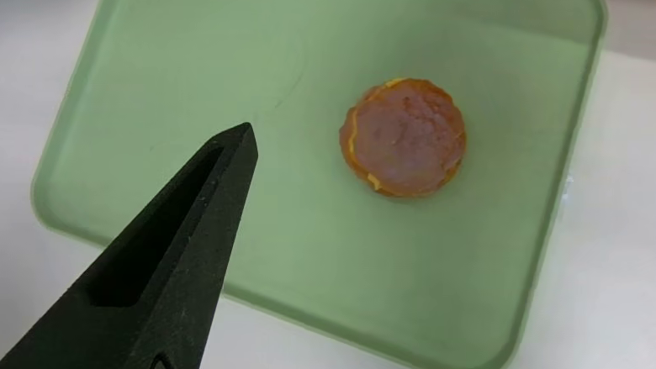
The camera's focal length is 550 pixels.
Range to the point at x=304, y=186? Answer: About 15.3 inches
the depth at the point at x=351, y=216? Answer: About 14.6 inches
closest to cam between the point at x=6, y=13 and the point at x=178, y=208? Answer: The point at x=178, y=208
Is the point at x=310, y=279 farther from the camera than the point at x=161, y=75, or is it the other way around? Answer: The point at x=161, y=75
Depth to the point at x=285, y=64, please. Answer: About 16.1 inches
I'm wondering how far the point at x=304, y=186 is from the point at x=310, y=279. Answer: About 2.5 inches
How far from the point at x=6, y=13 is the point at x=351, y=216? Answer: About 14.6 inches
